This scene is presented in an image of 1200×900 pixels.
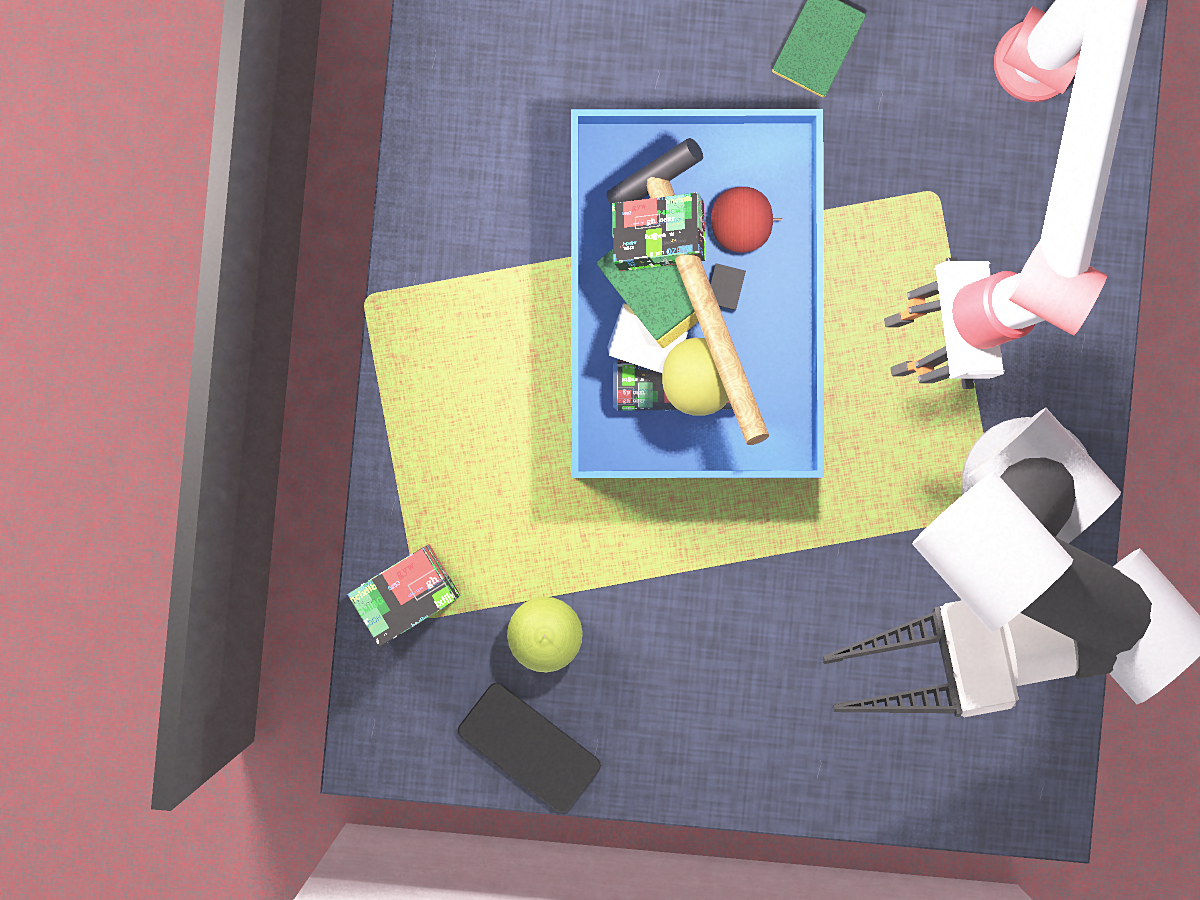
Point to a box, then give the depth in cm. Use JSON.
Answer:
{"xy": [658, 231], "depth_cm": 479.3}

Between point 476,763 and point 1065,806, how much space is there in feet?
2.05

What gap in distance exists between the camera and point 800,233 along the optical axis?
492.1cm

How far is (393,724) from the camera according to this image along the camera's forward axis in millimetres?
4924

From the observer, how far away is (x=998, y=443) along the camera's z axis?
16.038 feet

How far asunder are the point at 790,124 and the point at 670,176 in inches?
7.11

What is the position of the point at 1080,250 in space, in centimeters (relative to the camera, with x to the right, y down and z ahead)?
(44.7, -18.6, 433.7)

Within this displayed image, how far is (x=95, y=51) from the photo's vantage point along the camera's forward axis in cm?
578.3

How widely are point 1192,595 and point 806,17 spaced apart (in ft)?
3.96

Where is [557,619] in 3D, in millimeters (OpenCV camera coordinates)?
(-44, 177, 4856)

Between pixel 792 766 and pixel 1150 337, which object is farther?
pixel 1150 337

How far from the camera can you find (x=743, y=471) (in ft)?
15.76

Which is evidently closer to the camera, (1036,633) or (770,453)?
(1036,633)

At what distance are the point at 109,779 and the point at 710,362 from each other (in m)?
1.34

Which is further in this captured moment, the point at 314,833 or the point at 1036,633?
the point at 314,833

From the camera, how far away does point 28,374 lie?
5.78 meters

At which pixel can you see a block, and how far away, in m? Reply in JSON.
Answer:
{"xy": [727, 285], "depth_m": 4.892}

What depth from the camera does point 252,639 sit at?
18.334 feet

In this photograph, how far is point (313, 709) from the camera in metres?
5.78
